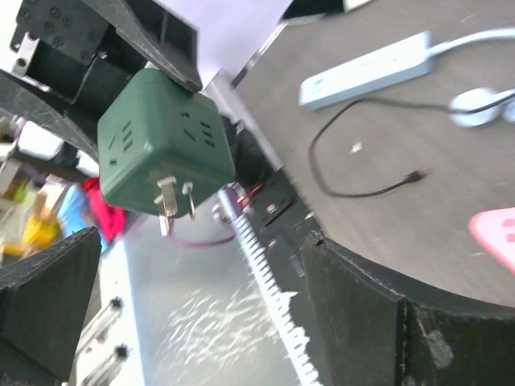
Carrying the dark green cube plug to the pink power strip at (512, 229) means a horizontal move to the right in the frame.
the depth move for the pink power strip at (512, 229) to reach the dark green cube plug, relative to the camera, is closer
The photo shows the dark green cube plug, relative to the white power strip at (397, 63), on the left.
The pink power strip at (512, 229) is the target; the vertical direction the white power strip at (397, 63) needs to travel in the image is down.
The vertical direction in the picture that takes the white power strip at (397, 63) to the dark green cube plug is down.
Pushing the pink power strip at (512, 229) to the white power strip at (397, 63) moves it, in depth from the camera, farther
